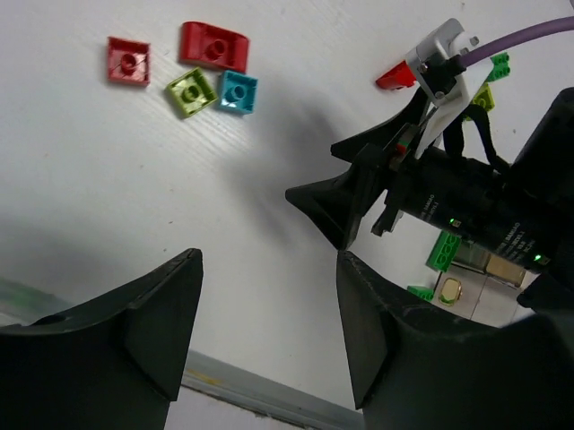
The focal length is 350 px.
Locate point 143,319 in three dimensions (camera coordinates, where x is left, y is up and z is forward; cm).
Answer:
(3.4, -2.5, 8.8)

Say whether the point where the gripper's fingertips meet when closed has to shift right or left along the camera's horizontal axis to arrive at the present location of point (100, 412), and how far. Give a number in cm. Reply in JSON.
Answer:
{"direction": "left", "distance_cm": 3.1}

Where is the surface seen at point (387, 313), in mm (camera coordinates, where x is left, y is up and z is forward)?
(-25, -22, 81)

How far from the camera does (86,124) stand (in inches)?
11.62

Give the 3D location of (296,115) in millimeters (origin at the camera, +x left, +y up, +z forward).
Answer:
(-17, 110, 376)

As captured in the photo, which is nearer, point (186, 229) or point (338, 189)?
point (338, 189)

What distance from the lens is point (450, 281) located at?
490 mm

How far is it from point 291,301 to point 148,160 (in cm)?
22.1

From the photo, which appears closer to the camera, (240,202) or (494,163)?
(494,163)

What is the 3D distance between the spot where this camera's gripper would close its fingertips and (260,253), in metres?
0.237

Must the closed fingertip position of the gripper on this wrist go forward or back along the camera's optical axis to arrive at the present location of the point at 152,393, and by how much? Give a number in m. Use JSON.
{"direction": "back", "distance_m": 0.056}

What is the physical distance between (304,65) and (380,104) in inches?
4.33

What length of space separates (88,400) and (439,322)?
7.1 centimetres

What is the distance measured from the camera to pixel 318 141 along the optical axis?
393 mm

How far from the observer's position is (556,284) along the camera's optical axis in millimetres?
213

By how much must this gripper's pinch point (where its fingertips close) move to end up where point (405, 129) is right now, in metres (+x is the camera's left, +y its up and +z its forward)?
(-0.095, 0.081, 0.102)

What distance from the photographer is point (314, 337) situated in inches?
17.18

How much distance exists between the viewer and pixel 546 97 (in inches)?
21.86

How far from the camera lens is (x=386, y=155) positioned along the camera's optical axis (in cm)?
23.8

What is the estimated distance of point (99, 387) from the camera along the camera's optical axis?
6.7 centimetres

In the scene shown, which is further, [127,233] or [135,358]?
[127,233]

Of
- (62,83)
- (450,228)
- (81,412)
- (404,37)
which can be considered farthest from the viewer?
(404,37)

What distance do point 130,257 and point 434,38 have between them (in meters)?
0.297

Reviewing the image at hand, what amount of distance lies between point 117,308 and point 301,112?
33.0 cm

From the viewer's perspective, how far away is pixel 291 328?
41.9 cm

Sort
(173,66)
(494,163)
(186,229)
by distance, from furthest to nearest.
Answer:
(186,229), (173,66), (494,163)

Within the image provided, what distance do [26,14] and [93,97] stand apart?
70 millimetres
